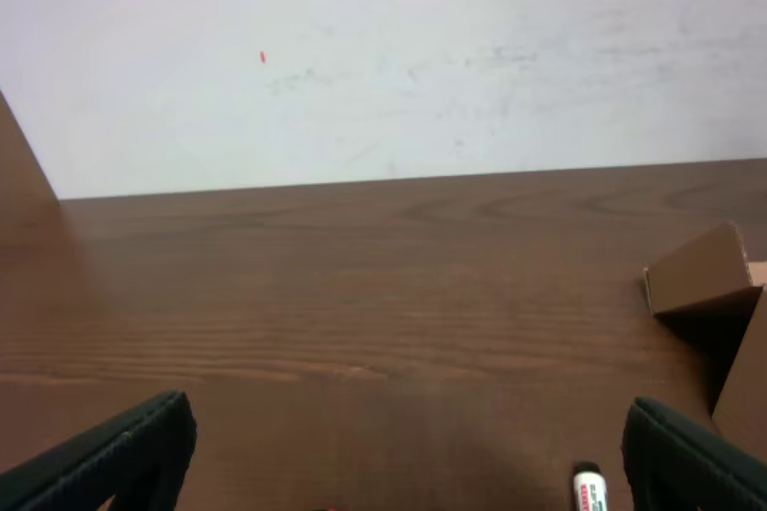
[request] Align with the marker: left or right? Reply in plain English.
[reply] The answer is right.
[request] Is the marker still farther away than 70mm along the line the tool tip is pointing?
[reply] Yes
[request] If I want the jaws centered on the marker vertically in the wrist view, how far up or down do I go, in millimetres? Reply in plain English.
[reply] Should be 136mm down.
